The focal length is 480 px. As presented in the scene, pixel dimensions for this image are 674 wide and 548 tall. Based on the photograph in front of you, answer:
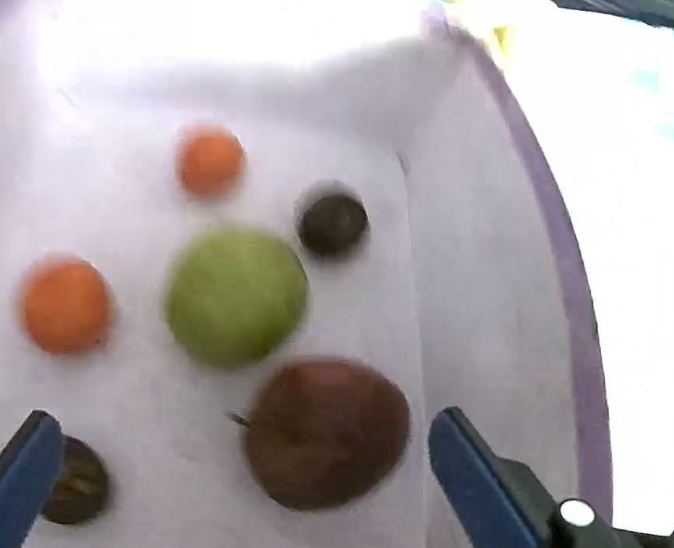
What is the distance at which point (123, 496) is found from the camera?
0.18 meters

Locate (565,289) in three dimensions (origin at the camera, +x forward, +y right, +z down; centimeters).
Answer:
(17.6, 9.2, 0.5)

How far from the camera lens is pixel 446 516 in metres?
0.21

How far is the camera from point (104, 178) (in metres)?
0.25

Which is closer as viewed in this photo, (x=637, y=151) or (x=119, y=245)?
(x=119, y=245)

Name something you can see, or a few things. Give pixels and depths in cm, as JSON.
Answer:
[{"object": "smaller orange", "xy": [211, 161], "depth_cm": 24.1}, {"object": "red apple", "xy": [326, 435], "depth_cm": 17.1}, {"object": "big green apple", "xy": [235, 306], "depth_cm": 18.8}, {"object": "white box", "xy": [498, 256], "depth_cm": 22.0}, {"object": "dark round fruit", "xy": [332, 223], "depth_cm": 25.5}]

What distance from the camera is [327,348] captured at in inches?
9.78

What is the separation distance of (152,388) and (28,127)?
6.42 inches

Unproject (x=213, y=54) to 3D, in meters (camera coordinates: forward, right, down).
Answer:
(0.261, -0.070, -0.134)

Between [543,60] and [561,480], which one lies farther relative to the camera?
[543,60]

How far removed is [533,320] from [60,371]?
21.3cm

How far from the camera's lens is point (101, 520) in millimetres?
171

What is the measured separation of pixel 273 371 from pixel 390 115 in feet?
0.61

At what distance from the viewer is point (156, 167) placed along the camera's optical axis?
0.26m

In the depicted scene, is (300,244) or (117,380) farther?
(300,244)

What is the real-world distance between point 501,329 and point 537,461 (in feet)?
0.21

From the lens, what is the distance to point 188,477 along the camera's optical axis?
0.638ft

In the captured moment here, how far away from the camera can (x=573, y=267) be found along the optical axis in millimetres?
175
